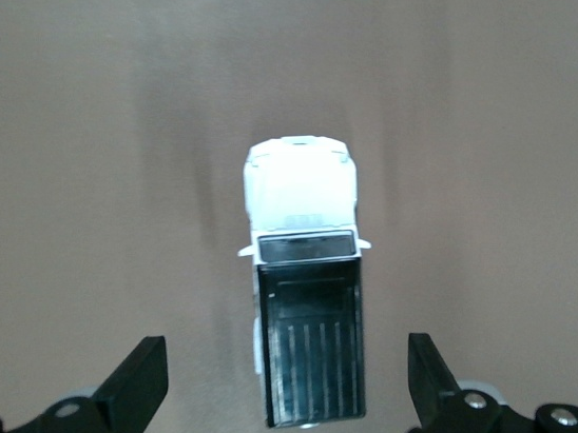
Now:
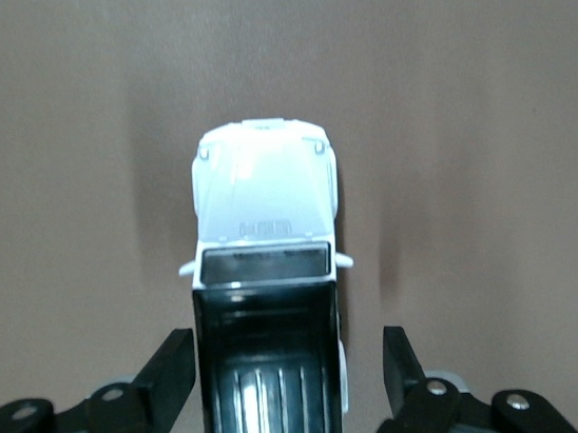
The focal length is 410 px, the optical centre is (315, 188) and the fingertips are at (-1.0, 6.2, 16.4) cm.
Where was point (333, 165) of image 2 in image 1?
[354, 172]
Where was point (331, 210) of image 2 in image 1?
[353, 206]
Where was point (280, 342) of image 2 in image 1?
[320, 303]
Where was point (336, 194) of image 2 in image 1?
[356, 194]
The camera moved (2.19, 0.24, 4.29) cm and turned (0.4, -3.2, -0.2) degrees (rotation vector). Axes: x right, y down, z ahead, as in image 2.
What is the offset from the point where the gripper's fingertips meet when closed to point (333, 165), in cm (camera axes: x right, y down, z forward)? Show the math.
Match in image 1: (354, 172)
Lens distortion: small
Without the rotation = (354, 172) rotated by (-0.4, 3.2, 0.2) degrees = (377, 175)
Parallax in x = 377 - 333 = 44 px
Pixels from centre = 377 - 315 = 62 px
Depth = (focal length * move right - pixels from centre * move ahead) / parallax = (410 * 2.19 - 62 * 4.29) / 44 = (897.9 - 265.98) / 44 = 631.92 / 44 = 14.4 cm
Right of the camera = (x - centre x) * depth / focal length = (333 - 315) * 14.4 / 410 = 0.6 cm
Down from the camera = (y - centre y) * depth / focal length = (165 - 188) * 14.4 / 410 = -0.8 cm
Offset = (right, down, depth) - fingertips = (0.6, -0.8, 14.4) - (-1.0, 6.2, 16.4) = (1.6, -7.0, -2.0) cm
Between the fingers? no
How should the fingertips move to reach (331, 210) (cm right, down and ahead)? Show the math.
Match in image 1: (353, 206)
Lens distortion: small
Without the rotation = (353, 206) rotated by (-0.4, 3.2, 0.2) degrees = (376, 209)
Parallax in x = 376 - 331 = 45 px
Pixels from centre = 376 - 315 = 61 px
Depth = (focal length * move right - pixels from centre * move ahead) / parallax = (410 * 2.19 - 61 * 4.29) / 45 = (897.9 - 261.69) / 45 = 636.21 / 45 = 14.1 cm
Right of the camera = (x - centre x) * depth / focal length = (331 - 315) * 14.1 / 410 = 0.6 cm
Down from the camera = (y - centre y) * depth / focal length = (210 - 188) * 14.1 / 410 = 0.8 cm
Offset = (right, down, depth) - fingertips = (0.6, 0.8, 14.1) - (-1.0, 6.2, 16.4) = (1.6, -5.4, -2.3) cm
Between the fingers? no
